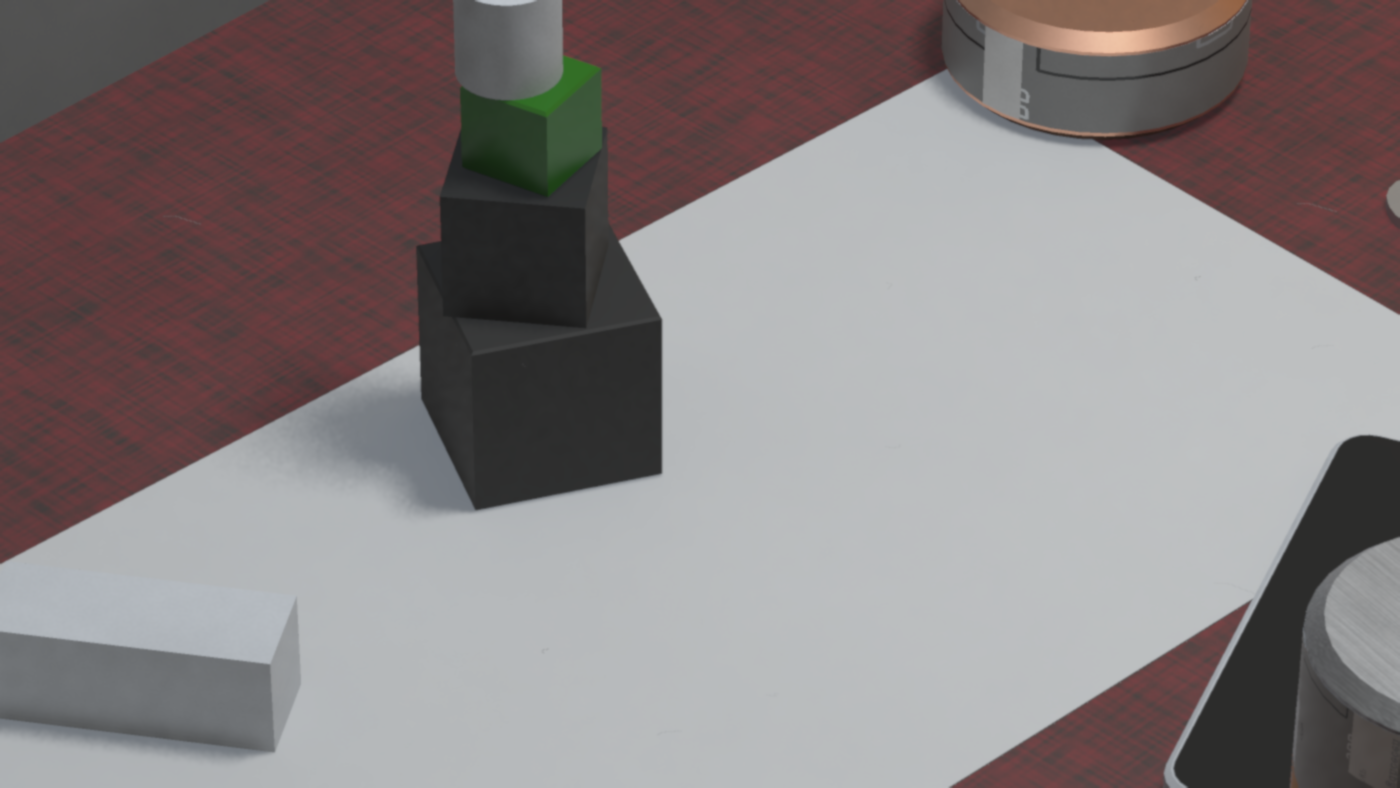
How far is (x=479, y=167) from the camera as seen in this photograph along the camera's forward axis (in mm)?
1379

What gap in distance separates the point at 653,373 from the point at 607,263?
0.102ft

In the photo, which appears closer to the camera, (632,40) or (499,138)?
(499,138)

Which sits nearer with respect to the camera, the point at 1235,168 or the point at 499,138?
the point at 499,138

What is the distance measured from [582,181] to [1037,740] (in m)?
0.176

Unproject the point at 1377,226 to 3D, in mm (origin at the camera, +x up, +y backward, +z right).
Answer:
(45, -1514, 181)

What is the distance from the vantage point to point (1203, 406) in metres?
1.449

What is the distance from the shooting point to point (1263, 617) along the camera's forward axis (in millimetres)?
1366

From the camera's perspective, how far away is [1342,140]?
154.7cm

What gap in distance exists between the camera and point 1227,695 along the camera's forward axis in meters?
1.342

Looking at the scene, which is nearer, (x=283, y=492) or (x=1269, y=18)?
(x=283, y=492)

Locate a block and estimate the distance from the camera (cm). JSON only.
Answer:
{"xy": [545, 390], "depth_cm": 139.7}

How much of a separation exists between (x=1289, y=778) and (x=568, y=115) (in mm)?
236

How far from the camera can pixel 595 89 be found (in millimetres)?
1376

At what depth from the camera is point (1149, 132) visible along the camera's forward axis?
60.75 inches

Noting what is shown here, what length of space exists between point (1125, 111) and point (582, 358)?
214 mm

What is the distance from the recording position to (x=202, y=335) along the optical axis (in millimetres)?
1473

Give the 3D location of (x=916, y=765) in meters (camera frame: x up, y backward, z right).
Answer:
(-0.088, -1.334, 0.051)
